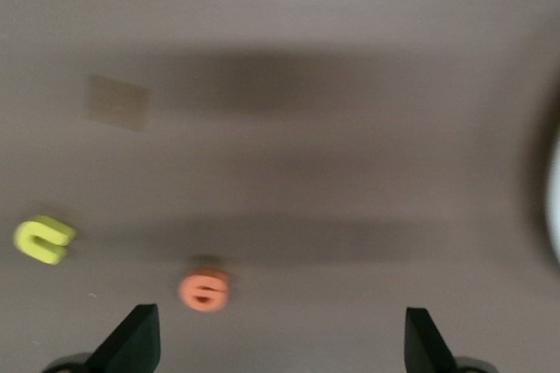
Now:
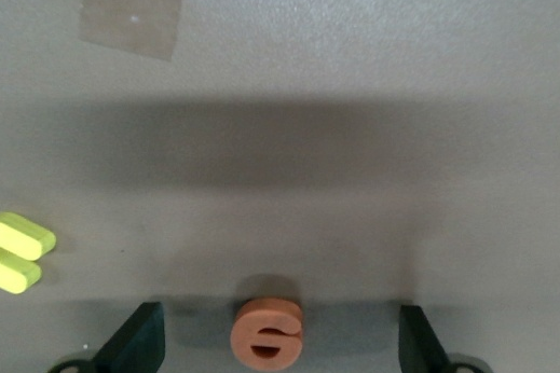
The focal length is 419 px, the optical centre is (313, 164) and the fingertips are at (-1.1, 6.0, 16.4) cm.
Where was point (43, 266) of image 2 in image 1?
[68, 248]
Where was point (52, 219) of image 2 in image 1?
[71, 220]
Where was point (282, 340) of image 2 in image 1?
[214, 293]
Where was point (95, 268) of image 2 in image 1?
[101, 250]
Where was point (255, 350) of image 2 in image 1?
[196, 299]
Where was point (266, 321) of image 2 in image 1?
[203, 282]
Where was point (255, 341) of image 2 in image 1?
[196, 293]
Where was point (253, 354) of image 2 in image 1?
[195, 300]
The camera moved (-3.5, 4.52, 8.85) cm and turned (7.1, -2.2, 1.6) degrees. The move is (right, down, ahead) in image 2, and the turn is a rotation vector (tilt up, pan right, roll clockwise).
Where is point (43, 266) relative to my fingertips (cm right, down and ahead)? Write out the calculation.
In image 1: (68, 248)
Lens distortion: small
Corrected for the turn = (68, 248) rotated by (-7.1, 2.2, -1.6) degrees = (84, 308)
Shift in y = 308 - 266 = 42 px
Pixels from centre = 308 - 164 = 144 px
Depth = (focal length * move down - pixels from centre * move ahead) / shift = (419 * 4.52 - 144 * 8.85) / 42 = (1893.88 - 1274.4) / 42 = 619.48 / 42 = 14.7 cm
Right of the camera ~ -9.6 cm
Down from the camera ~ 3.7 cm
From the fingertips = (right, down, depth) - fingertips = (-9.6, 3.7, 14.7) - (-1.1, 6.0, 16.4) = (-8.5, -2.3, -1.7) cm
Between the fingers? no
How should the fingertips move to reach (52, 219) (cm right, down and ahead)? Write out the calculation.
In image 1: (71, 220)
Lens distortion: small
Corrected for the turn = (71, 220) rotated by (-7.1, 2.2, -1.6) degrees = (89, 279)
Shift in y = 279 - 219 = 60 px
Pixels from centre = 279 - 164 = 115 px
Depth = (focal length * move down - pixels from centre * move ahead) / shift = (419 * 4.52 - 115 * 8.85) / 60 = (1893.88 - 1017.75) / 60 = 876.13 / 60 = 14.6 cm
Right of the camera = (x - centre x) * depth / focal length = (52 - 313) * 14.6 / 419 = -9.1 cm
Down from the camera = (y - centre y) * depth / focal length = (219 - 164) * 14.6 / 419 = 1.9 cm
From the fingertips = (right, down, depth) - fingertips = (-9.1, 1.9, 14.6) - (-1.1, 6.0, 16.4) = (-8.0, -4.1, -1.8) cm
Between the fingers? no
